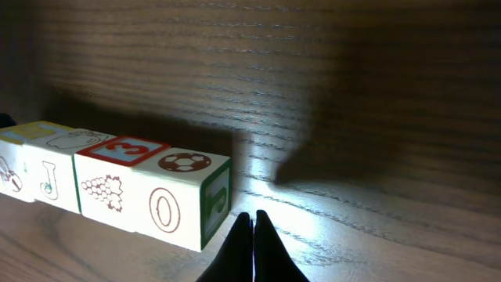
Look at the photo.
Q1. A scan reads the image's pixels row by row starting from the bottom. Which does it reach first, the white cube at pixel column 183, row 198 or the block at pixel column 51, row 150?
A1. The white cube.

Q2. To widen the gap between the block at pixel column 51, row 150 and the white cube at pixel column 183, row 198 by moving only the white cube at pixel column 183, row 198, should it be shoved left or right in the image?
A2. Right.

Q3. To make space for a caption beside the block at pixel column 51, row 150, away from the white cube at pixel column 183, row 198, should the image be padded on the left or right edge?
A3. Left.

